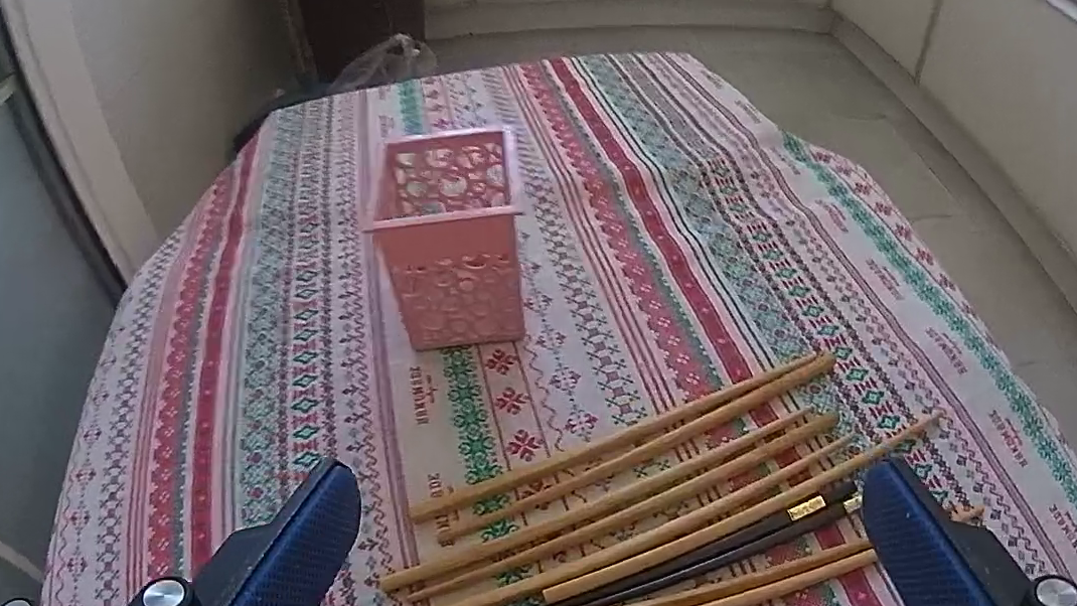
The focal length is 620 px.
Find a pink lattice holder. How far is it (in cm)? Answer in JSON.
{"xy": [455, 265], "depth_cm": 30.7}
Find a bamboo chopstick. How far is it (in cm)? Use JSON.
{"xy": [741, 406], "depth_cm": 32.4}
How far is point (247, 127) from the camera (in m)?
0.861
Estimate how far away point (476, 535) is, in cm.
27.3
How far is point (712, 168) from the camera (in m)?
0.466
